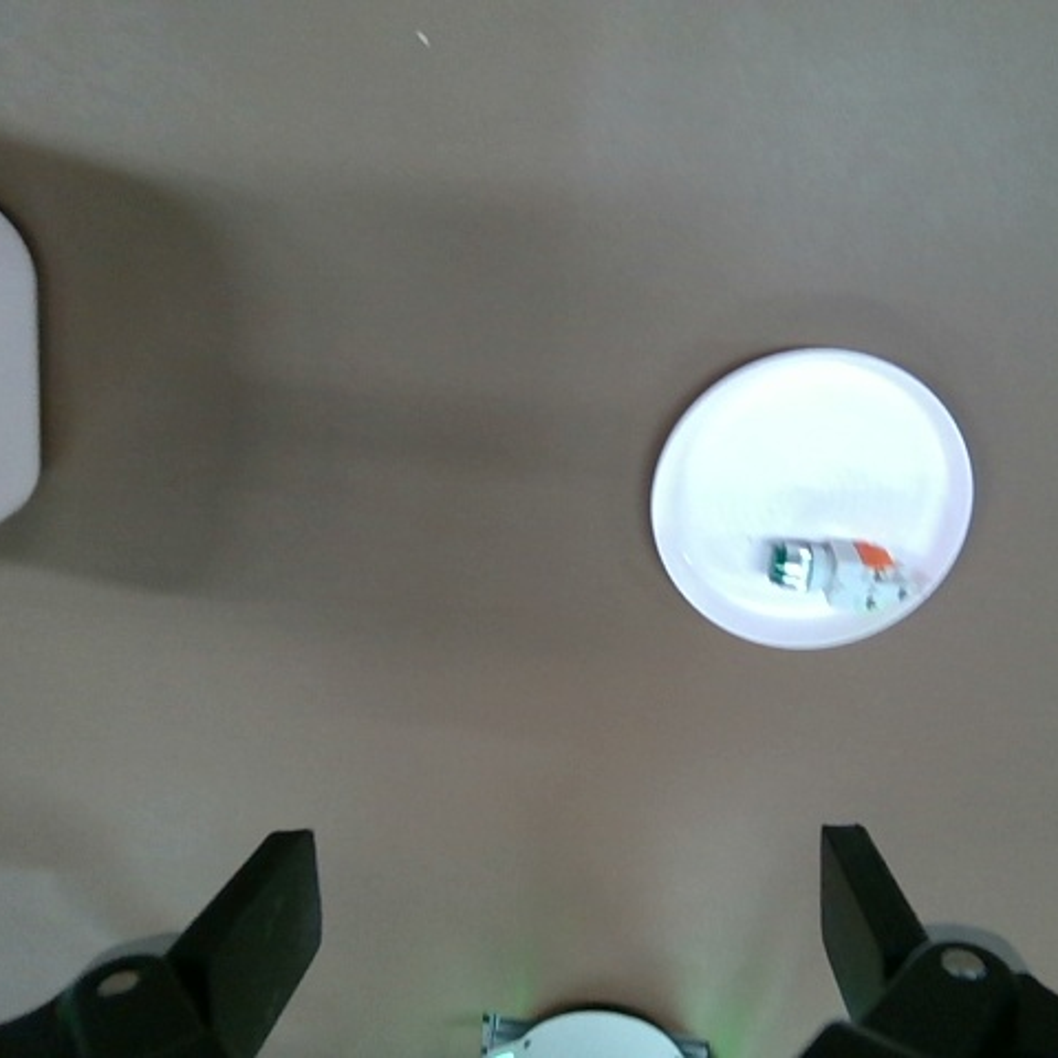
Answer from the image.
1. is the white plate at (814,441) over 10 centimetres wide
Yes.
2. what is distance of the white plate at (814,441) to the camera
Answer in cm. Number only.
49.6
